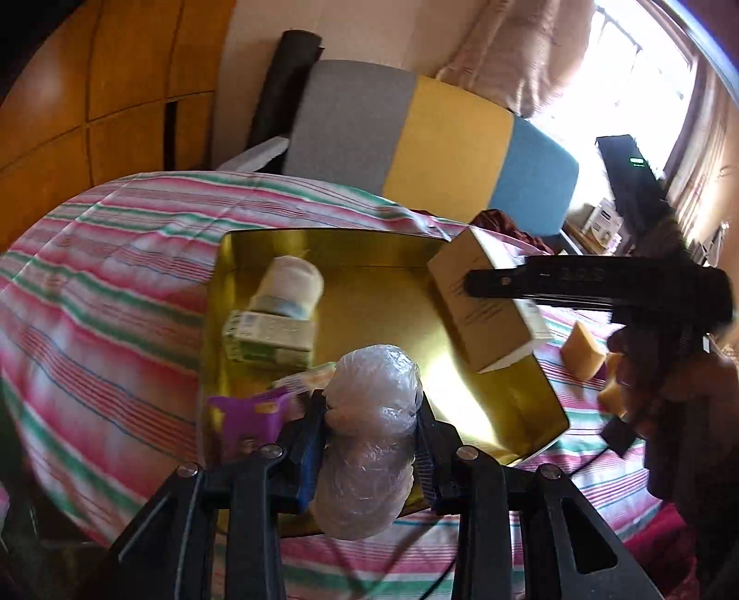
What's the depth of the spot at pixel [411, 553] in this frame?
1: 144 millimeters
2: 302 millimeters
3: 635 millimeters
1
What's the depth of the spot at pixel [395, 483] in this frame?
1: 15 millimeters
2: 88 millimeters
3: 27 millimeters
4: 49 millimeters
2
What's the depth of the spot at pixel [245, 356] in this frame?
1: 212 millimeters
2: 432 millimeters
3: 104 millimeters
1
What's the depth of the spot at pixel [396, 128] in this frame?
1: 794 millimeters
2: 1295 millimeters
1
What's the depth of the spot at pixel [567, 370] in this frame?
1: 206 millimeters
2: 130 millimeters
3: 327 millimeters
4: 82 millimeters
3
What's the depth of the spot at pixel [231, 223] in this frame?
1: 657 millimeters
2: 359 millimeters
2
